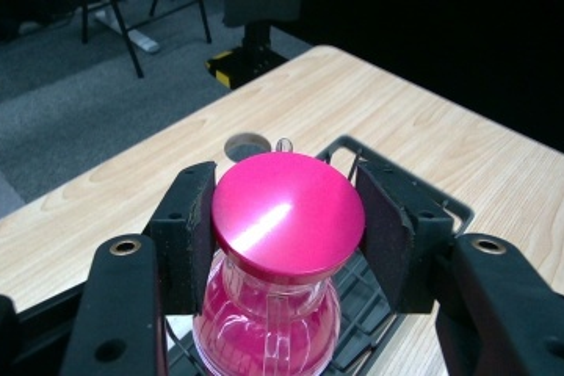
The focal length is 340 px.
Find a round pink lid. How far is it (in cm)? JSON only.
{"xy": [285, 206], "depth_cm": 8.7}
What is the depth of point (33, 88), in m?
1.449
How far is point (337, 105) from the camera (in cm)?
41.8
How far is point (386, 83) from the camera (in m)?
0.451
